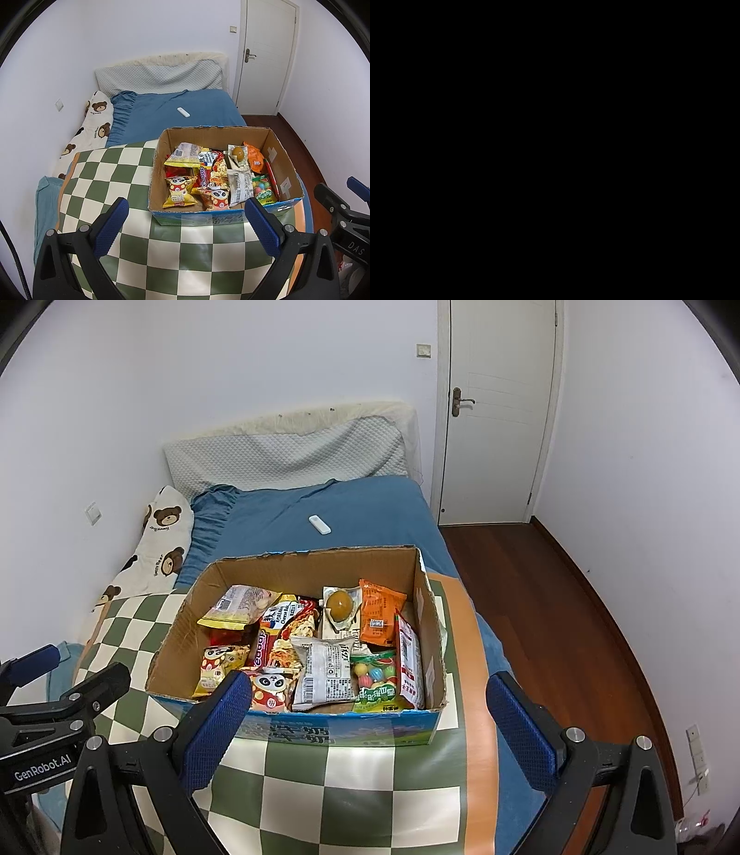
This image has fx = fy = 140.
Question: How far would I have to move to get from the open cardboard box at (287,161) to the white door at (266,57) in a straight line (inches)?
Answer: About 69 in apart.

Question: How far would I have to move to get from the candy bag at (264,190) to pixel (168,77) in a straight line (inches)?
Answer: About 58 in apart.

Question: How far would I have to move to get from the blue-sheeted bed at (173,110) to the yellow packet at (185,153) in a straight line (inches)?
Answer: About 39 in apart.

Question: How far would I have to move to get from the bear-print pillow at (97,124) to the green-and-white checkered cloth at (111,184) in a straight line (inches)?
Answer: About 37 in apart.

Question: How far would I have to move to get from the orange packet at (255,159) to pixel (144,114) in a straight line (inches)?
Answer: About 43 in apart.

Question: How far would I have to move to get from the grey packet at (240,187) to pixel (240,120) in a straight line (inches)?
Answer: About 38 in apart.

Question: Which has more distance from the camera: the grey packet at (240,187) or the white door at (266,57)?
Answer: The white door.

